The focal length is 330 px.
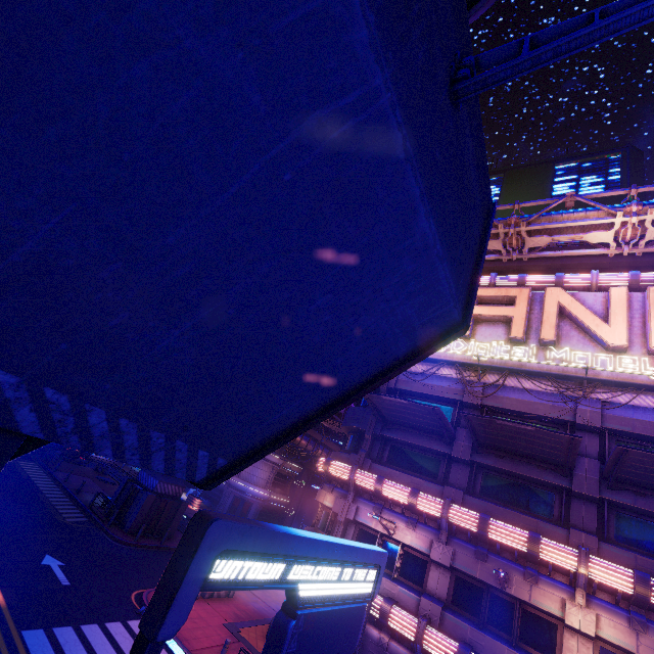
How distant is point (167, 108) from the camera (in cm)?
216

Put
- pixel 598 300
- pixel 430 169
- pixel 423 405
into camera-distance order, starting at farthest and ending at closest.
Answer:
pixel 598 300 > pixel 423 405 > pixel 430 169

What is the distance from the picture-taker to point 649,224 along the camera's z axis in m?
15.3

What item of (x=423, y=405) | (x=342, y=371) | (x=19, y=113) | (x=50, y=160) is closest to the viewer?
(x=19, y=113)

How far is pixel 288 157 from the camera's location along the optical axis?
8.48ft

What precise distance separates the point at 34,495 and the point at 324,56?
32.9m

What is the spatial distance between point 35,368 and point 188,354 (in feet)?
4.36

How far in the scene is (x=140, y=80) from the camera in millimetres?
2027

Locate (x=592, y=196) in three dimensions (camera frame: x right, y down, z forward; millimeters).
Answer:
(13799, -6780, 17016)

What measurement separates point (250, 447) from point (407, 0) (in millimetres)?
5457

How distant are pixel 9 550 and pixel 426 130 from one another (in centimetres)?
2416

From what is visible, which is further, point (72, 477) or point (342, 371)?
point (72, 477)

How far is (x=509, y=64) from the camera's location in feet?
11.0

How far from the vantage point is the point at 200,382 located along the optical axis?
3865mm

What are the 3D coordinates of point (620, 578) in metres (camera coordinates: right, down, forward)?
(10.35, 8.87, 11.52)

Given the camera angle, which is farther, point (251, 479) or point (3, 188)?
point (251, 479)

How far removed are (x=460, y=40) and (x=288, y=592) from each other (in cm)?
742

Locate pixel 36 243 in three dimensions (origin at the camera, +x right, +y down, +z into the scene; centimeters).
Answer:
(-215, -62, 242)

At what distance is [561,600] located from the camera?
1245 centimetres

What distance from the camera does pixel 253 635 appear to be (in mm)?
17266

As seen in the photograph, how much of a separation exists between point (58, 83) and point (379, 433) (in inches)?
772

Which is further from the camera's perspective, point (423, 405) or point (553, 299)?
point (553, 299)

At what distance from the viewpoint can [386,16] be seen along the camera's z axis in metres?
2.39
